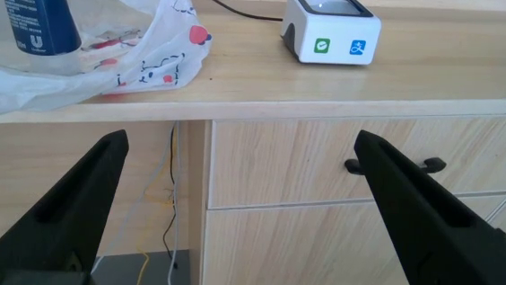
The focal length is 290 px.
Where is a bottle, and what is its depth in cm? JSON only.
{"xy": [47, 39], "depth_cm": 27.6}
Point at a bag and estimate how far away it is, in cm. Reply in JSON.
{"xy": [145, 47], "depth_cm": 28.1}
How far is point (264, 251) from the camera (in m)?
0.463
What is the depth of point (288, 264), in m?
0.498
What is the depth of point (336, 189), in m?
0.387
